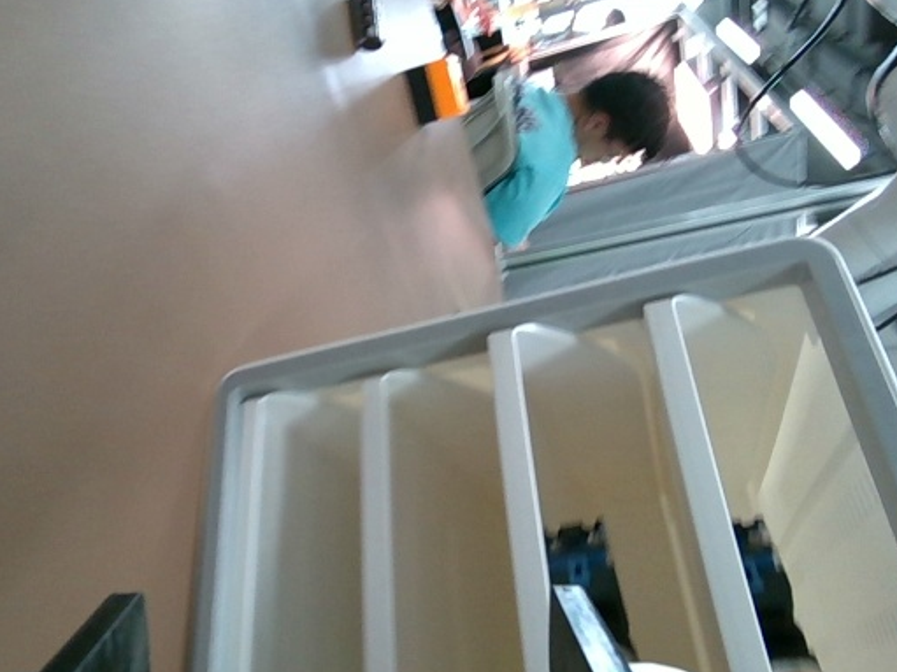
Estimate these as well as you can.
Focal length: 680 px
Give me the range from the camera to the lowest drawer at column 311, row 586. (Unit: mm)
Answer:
Approximately 363 millimetres
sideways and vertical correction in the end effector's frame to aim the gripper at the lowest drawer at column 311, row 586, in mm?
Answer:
Left: 35 millimetres and down: 83 millimetres
